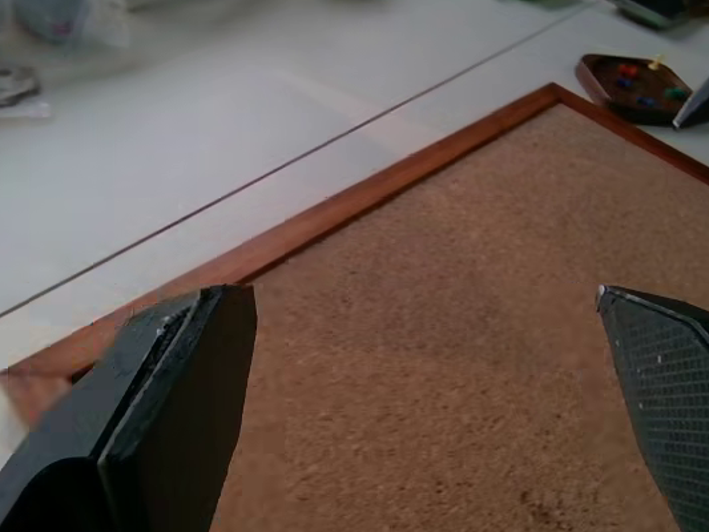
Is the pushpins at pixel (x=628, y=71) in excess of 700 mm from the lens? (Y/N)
N.
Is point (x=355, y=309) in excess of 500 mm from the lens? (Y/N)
N.
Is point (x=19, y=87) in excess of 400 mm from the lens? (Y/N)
N.
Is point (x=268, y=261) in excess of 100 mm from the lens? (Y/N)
Y.
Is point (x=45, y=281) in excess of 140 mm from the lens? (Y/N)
Y.
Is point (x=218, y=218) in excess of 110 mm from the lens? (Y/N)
Y.
